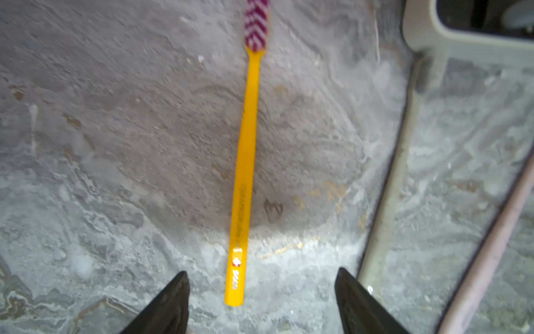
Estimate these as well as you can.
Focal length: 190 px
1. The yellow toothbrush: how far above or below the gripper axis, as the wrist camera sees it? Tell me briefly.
Just 116 mm up.
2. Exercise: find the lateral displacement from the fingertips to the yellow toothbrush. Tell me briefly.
Roughly 3 mm left for the yellow toothbrush.
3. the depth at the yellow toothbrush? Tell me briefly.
Around 107 mm.
